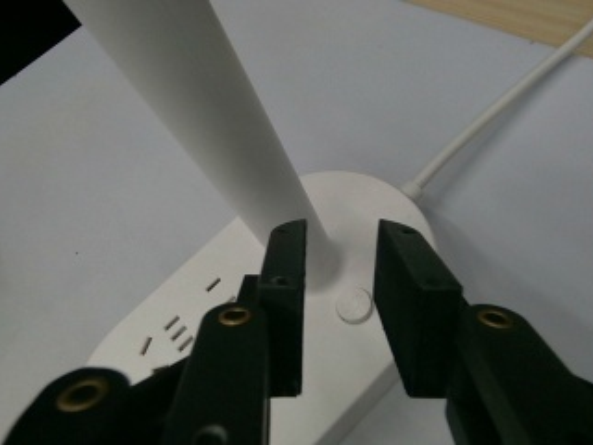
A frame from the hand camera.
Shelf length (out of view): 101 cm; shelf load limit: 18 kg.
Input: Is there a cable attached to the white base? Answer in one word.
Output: Yes
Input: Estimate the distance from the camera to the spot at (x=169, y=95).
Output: roughly 8.3cm
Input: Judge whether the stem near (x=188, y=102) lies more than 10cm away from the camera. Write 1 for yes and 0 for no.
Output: 0
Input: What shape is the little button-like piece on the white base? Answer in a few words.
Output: Round, like a disc.
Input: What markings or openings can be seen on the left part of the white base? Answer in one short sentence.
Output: It has several small, dark, narrow slots.
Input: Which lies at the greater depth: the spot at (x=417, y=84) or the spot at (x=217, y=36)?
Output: the spot at (x=417, y=84)
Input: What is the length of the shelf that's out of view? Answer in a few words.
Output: 101 cm
